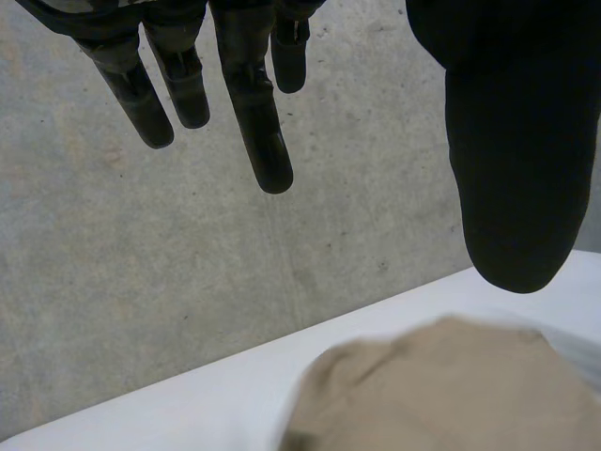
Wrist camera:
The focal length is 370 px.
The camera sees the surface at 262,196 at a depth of 0.700 metres.
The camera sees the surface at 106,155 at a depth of 0.606 metres.
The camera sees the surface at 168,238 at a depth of 0.650 metres.
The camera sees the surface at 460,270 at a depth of 0.869 metres.
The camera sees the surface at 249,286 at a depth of 0.706 metres.
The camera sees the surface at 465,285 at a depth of 0.784 metres.
